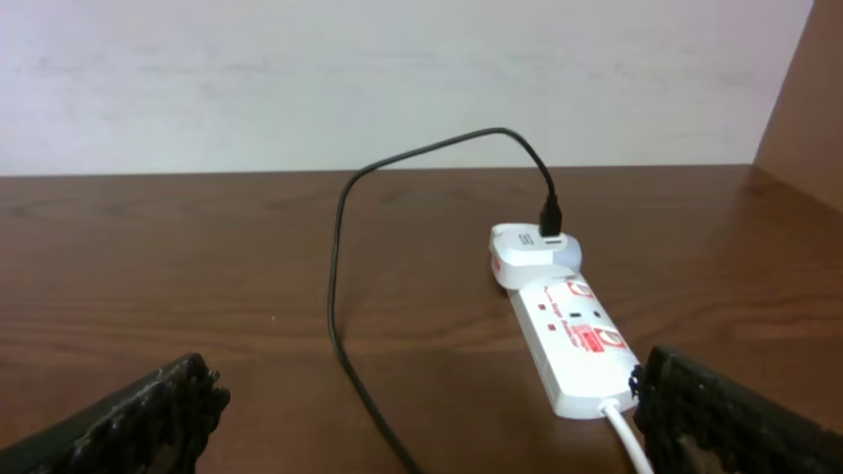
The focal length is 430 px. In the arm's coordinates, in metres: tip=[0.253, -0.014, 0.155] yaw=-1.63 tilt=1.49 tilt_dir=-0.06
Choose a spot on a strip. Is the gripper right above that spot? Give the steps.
Strip: at (580, 335)
Spot straight below the gripper: below the picture
Error right in the picture ≈ 0.111 m
Error up in the picture ≈ 0.160 m
Picture right, in the arm's axes = (cos(yaw), sin(yaw)) = (cos(-1.63), sin(-1.63)) = (-0.059, -0.998)
Picture up, in the arm's axes = (-sin(yaw), cos(yaw)) = (0.998, -0.059)
Move = error right · picture right + error up · picture up = 0.111 · (-0.059, -0.998) + 0.160 · (0.998, -0.059) = (0.153, -0.120) m
Goal = tip + move = (0.253, -0.014) + (0.153, -0.120) = (0.406, -0.134) m
Length of the move = √(0.153² + (-0.120)²) = 0.194 m
Lined up (within 0.02 m)? 0.194 ≥ 0.02, so no
